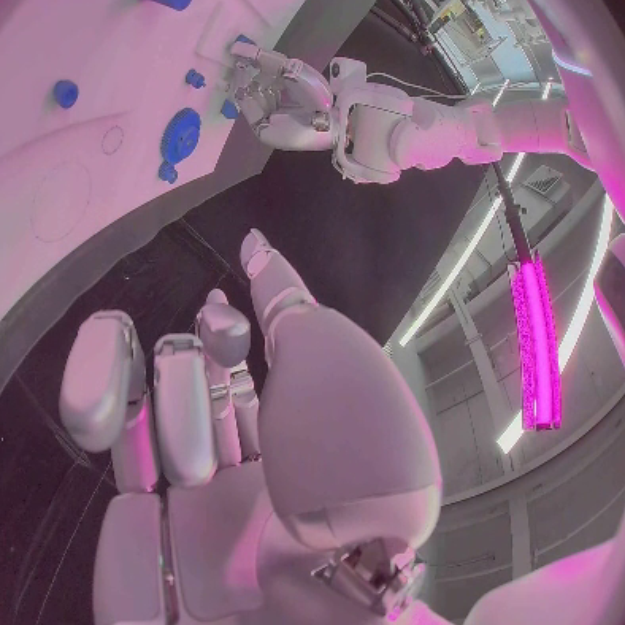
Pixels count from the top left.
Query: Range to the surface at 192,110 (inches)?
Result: 7.5in
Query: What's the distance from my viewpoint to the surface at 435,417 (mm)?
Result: 2440mm
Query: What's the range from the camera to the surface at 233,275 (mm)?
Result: 892mm
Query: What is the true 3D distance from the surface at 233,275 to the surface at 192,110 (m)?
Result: 0.735m
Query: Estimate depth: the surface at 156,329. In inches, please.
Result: 24.1in
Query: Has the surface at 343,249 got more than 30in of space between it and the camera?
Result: Yes
